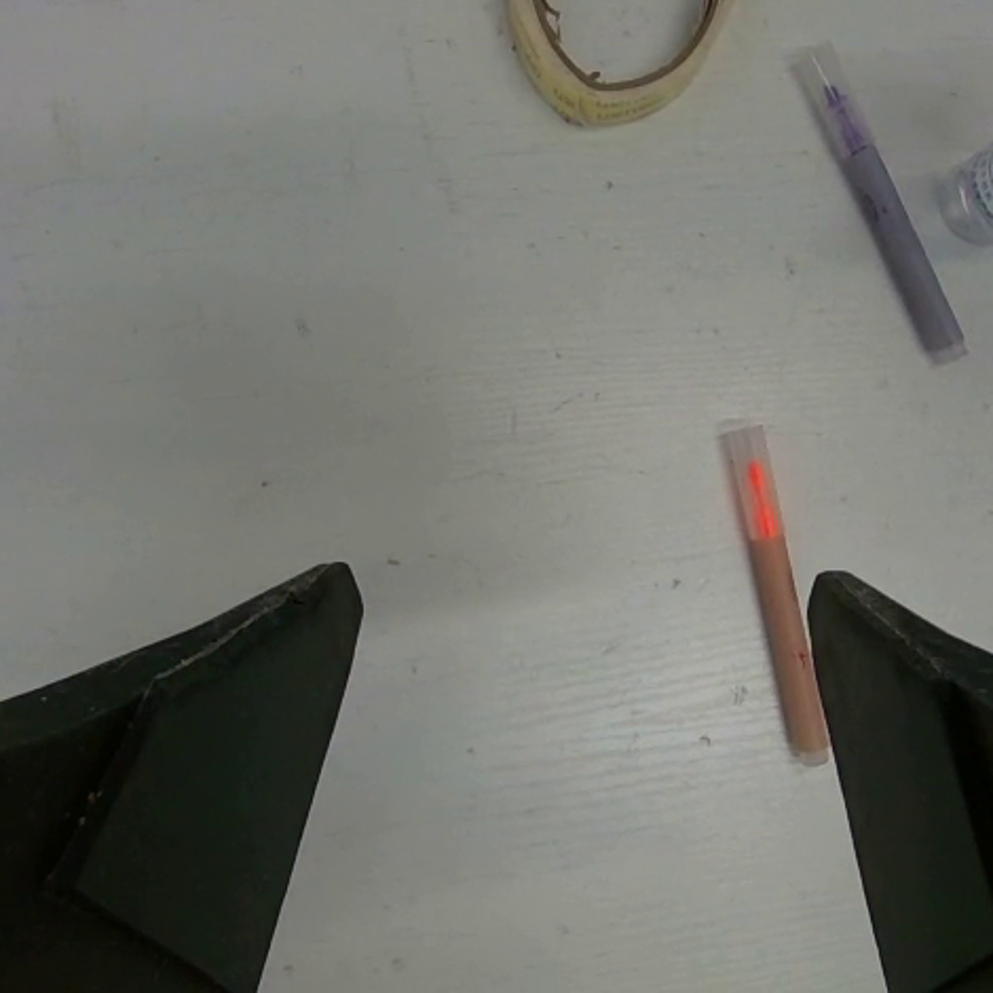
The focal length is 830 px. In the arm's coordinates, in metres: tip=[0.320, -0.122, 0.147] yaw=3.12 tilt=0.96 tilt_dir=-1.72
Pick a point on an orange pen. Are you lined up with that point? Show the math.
Orange pen: at (744, 444)
Spot straight below the gripper: (523, 567)
Error right in the picture: about 0.075 m
Error up in the picture: about 0.043 m
Picture right, in the arm's axes = (cos(yaw), sin(yaw)) = (cos(3.12), sin(3.12)) = (-1.000, 0.022)
Picture up, in the arm's axes = (-sin(yaw), cos(yaw)) = (-0.022, -1.000)
Move = error right * picture right + error up * picture up = 0.075 * (-1.000, 0.022) + 0.043 * (-0.022, -1.000) = (-0.076, -0.041) m
Goal = tip + move = (0.320, -0.122) + (-0.076, -0.041) = (0.244, -0.163) m
Length of the move = sqrt((-0.076)^2 + (-0.041)^2) = 0.086 m
Lined up (within 0.02 m)? 0.086 >= 0.02, so no
